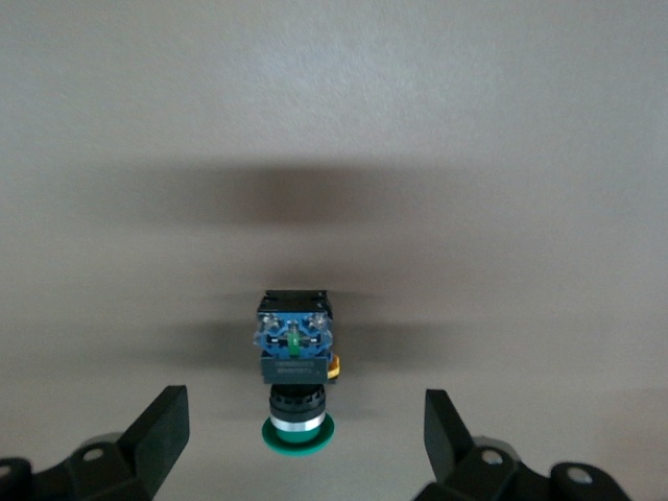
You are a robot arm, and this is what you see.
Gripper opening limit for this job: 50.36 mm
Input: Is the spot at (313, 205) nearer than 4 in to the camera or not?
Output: No.
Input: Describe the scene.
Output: A push-button switch with a green end, a black collar and a blue and black contact block lies on a plain greyish-beige surface. Two black gripper fingers reach in from the lower left and lower right. Soft shadows fall across the surface around and beyond the switch.
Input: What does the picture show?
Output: A green push-button switch with a blue and black body lies on a plain surface between two black gripper fingers.
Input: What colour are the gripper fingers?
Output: Black
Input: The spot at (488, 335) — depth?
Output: 8.6 in.
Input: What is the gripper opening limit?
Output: 50.36 mm
